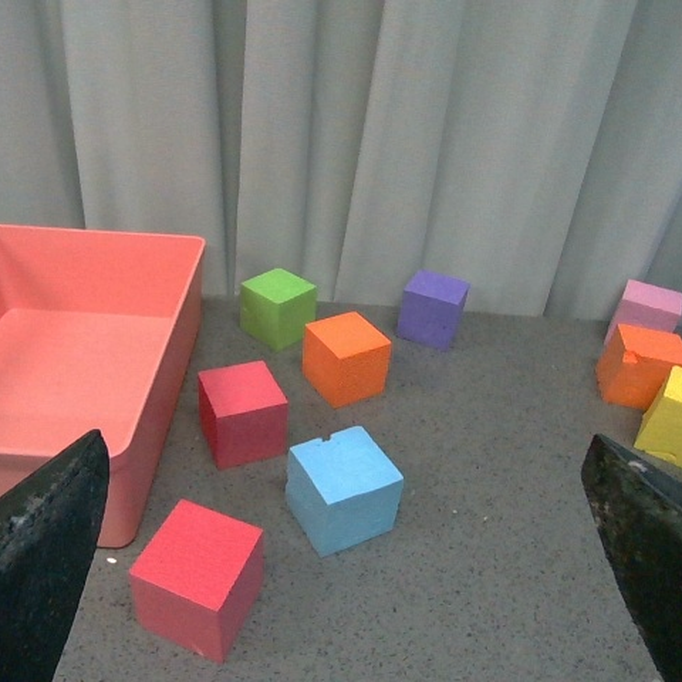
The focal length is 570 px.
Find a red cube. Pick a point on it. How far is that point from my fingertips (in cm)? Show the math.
Where the fingertips would meet: pixel (346, 452), depth ≈ 10.2 cm
Red cube: pixel (196, 576), depth ≈ 32.3 cm
Forward = object depth − fingertip depth = 32.3 − 10.2 = 22.1 cm
Right of the fingertips ≈ -6.3 cm
Down from the fingertips ≈ 11.1 cm
Straight-line distance = √(forward² + right² + down²) = √(22.1² + (-6.3)² + 11.1²) = 25.5 cm
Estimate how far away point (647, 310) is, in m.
0.63
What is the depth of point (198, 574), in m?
0.32
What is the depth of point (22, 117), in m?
0.60
